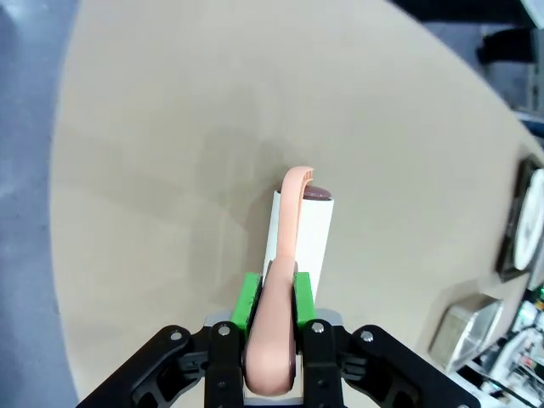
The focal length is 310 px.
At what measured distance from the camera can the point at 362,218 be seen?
29.7 cm

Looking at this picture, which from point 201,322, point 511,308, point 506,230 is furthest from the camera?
point 511,308

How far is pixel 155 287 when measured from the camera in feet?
0.716

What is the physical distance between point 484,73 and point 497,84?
0.253m

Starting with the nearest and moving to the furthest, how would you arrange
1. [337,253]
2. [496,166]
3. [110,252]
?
[110,252]
[337,253]
[496,166]

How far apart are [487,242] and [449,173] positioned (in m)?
0.235

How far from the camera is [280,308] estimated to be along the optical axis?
0.134 metres

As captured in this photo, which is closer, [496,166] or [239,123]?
[239,123]

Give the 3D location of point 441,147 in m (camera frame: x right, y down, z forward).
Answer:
(0.210, -0.076, 0.336)

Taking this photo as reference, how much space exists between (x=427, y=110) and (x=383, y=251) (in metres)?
0.169

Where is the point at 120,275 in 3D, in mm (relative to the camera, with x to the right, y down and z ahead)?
(-110, 49, 203)

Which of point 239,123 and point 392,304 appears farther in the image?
point 392,304

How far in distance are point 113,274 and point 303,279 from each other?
0.462 ft

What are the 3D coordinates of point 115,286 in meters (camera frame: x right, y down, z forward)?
(-0.115, 0.057, 0.203)

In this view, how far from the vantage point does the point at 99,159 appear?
0.179m

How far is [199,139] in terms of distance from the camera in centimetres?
20.7

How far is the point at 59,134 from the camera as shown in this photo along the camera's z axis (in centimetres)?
16.2

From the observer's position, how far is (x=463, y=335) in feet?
1.307

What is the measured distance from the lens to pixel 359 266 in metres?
0.313

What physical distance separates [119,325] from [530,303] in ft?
6.977

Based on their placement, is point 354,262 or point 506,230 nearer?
point 354,262

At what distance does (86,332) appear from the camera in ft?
0.654

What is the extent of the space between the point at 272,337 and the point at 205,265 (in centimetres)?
12.7
